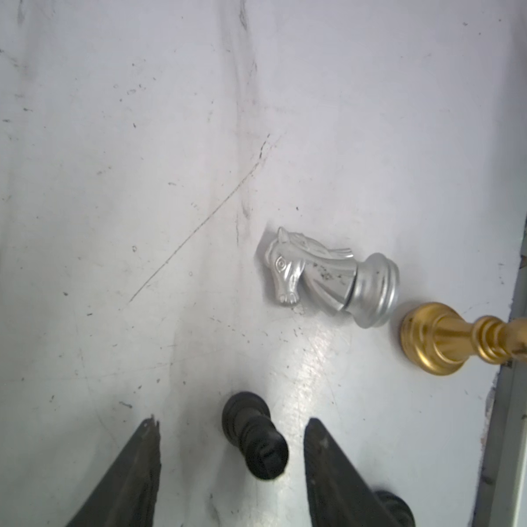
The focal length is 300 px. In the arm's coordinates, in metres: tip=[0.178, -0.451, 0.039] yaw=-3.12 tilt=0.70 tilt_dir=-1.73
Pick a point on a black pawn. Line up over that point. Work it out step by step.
Black pawn: pixel (254, 436)
Spot straight below the gripper: (214, 413)
Gap right in the picture ≈ 0.009 m
Gap up in the picture ≈ 0.000 m
Picture right, in the arm's axes = (cos(yaw), sin(yaw)) = (cos(-3.12), sin(-3.12)) = (-1.000, -0.022)
Picture up, in the arm's axes = (-sin(yaw), cos(yaw)) = (0.022, -1.000)
Move = gap right · picture right + gap up · picture up = 0.009 · (-1.000, -0.022) + 0.000 · (0.022, -1.000) = (-0.009, 0.000) m
New position = tip + move = (0.178, -0.451) + (-0.009, 0.000) = (0.169, -0.451) m
Distance to move = √((-0.009)² + 0.000²) = 0.009 m
Lined up already (within 0.02 m)? 0.009 < 0.02, so yes
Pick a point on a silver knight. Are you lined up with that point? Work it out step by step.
Silver knight: pixel (333, 286)
Spot straight below the gripper: (214, 413)
Gap right in the picture ≈ 0.043 m
Gap up in the picture ≈ 0.045 m
Picture right, in the arm's axes = (cos(yaw), sin(yaw)) = (cos(-3.12), sin(-3.12)) = (-1.000, -0.022)
Picture up, in the arm's axes = (-sin(yaw), cos(yaw)) = (0.022, -1.000)
Move = gap right · picture right + gap up · picture up = 0.043 · (-1.000, -0.022) + 0.045 · (0.022, -1.000) = (-0.042, -0.046) m
New position = tip + move = (0.178, -0.451) + (-0.042, -0.046) = (0.136, -0.497) m
Distance to move = √((-0.042)² + (-0.046)²) = 0.062 m
Lined up (within 0.02 m)? 0.062 ≥ 0.02, so no
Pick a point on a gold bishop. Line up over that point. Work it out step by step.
Gold bishop: pixel (473, 343)
Spot straight below the gripper: (214, 413)
Gap right in the picture ≈ 0.090 m
Gap up in the picture ≈ 0.025 m
Picture right, in the arm's axes = (cos(yaw), sin(yaw)) = (cos(-3.12), sin(-3.12)) = (-1.000, -0.022)
Picture up, in the arm's axes = (-sin(yaw), cos(yaw)) = (0.022, -1.000)
Move = gap right · picture right + gap up · picture up = 0.090 · (-1.000, -0.022) + 0.025 · (0.022, -1.000) = (-0.089, -0.027) m
New position = tip + move = (0.178, -0.451) + (-0.089, -0.027) = (0.089, -0.478) m
Distance to move = √((-0.089)² + (-0.027)²) = 0.093 m
Lined up already (within 0.02 m)? 0.093 ≥ 0.02, so no
